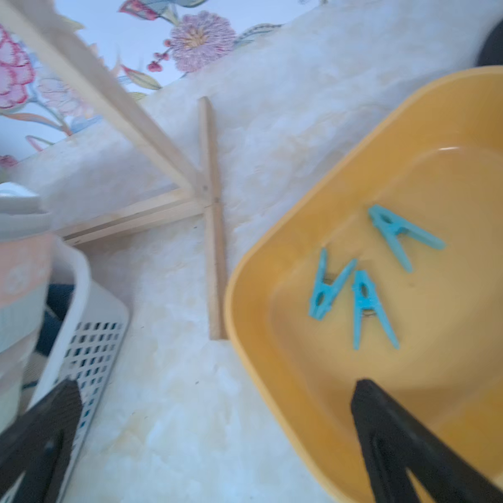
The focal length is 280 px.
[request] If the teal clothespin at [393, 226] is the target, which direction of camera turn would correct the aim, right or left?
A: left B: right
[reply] B
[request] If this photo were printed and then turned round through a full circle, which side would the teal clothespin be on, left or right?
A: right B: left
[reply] A
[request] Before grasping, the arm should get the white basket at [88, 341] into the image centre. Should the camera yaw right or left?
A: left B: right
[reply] A
